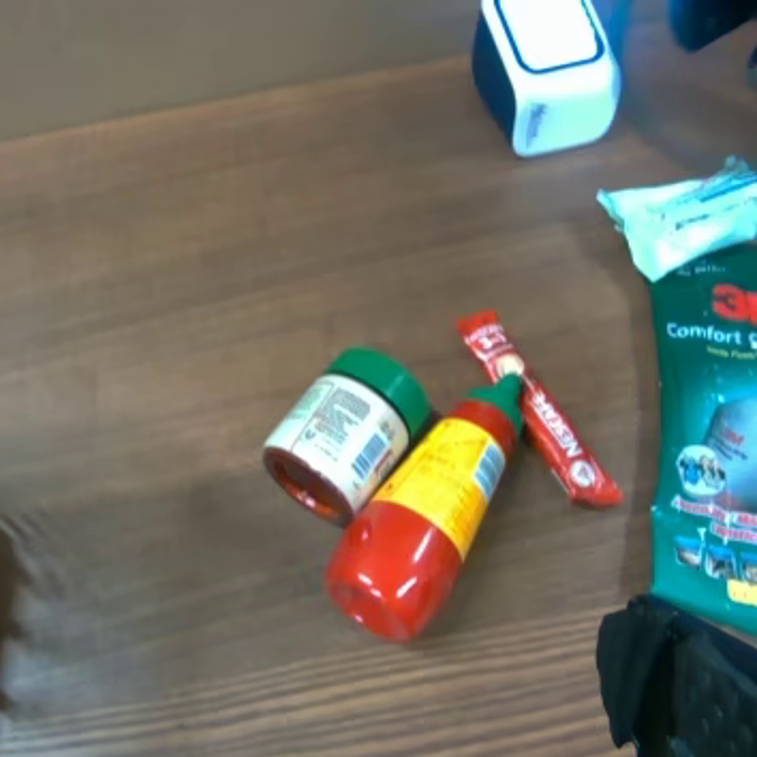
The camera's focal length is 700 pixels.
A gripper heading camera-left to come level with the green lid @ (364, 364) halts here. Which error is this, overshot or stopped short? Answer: overshot
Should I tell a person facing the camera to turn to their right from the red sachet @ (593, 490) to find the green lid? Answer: yes
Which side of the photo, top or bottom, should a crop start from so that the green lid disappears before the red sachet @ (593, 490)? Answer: top
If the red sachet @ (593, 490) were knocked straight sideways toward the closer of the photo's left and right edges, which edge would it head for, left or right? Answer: right
